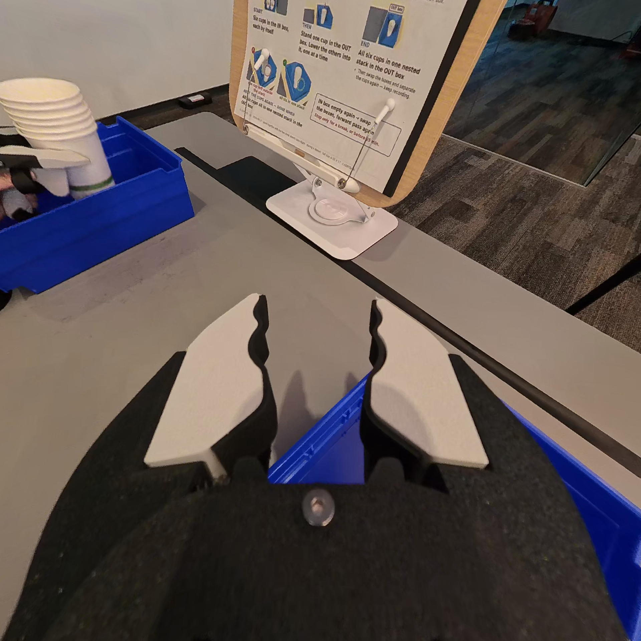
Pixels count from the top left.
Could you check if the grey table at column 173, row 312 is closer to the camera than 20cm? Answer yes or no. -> no
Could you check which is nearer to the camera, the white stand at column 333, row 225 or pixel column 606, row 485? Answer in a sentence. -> Of the white stand at column 333, row 225 and pixel column 606, row 485, the lower depth value goes to pixel column 606, row 485.
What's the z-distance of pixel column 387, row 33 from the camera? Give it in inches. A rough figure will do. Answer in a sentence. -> Pixel column 387, row 33 appears at a camera distance of 10in.
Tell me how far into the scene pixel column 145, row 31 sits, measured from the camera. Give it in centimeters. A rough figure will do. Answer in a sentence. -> Pixel column 145, row 31 sits 209cm from the camera.
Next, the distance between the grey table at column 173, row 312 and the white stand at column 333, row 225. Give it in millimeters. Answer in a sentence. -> The distance separating the grey table at column 173, row 312 and the white stand at column 333, row 225 is roughly 307mm.
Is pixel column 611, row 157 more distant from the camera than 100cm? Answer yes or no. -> yes
